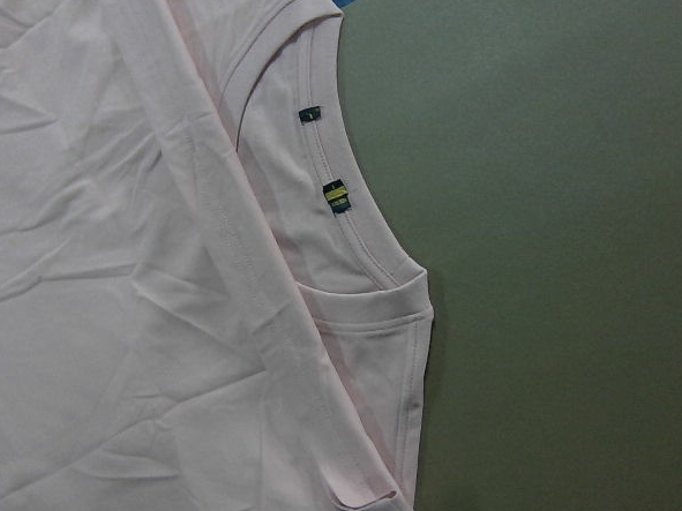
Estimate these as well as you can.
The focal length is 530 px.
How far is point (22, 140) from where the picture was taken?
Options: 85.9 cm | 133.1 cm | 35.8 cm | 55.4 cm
35.8 cm

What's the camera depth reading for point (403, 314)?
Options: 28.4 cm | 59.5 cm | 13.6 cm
28.4 cm

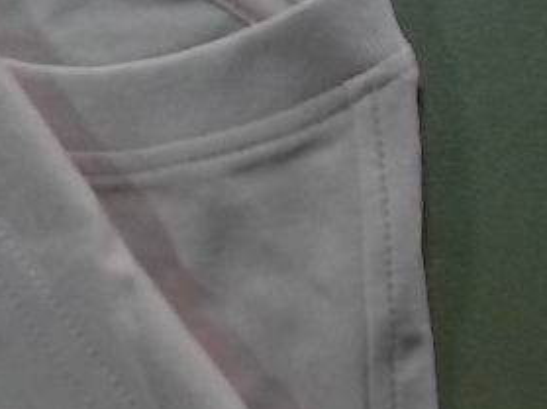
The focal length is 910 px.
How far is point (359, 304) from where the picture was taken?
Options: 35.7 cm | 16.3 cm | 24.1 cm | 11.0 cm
16.3 cm

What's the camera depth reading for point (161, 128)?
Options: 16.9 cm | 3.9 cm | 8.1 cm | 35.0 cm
16.9 cm

